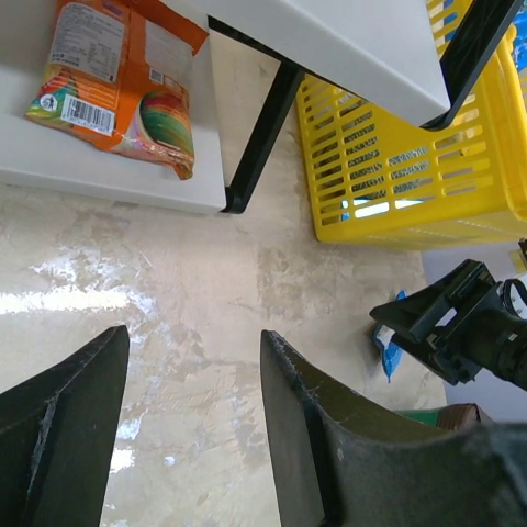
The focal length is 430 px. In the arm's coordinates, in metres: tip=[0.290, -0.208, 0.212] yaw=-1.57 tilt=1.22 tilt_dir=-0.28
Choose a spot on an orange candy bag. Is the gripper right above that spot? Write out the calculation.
Orange candy bag: pixel (122, 77)
Going straight down, the gripper lands at: (28, 365)
Offset right in the picture ≈ 0.022 m
Offset up in the picture ≈ 0.207 m
Picture right, in the arm's axes = (cos(yaw), sin(yaw)) = (cos(-1.57), sin(-1.57)) = (0.001, -1.000)
Picture up, in the arm's axes = (-sin(yaw), cos(yaw)) = (1.000, 0.001)
Move = offset right · picture right + offset up · picture up = 0.022 · (0.001, -1.000) + 0.207 · (1.000, 0.001) = (0.207, -0.022) m
Target = tip + move = (0.290, -0.208) + (0.207, -0.022) = (0.497, -0.230) m
Distance to move = √(0.207² + (-0.022)²) = 0.208 m
Lined up (within 0.02 m)? 0.208 ≥ 0.02, so no
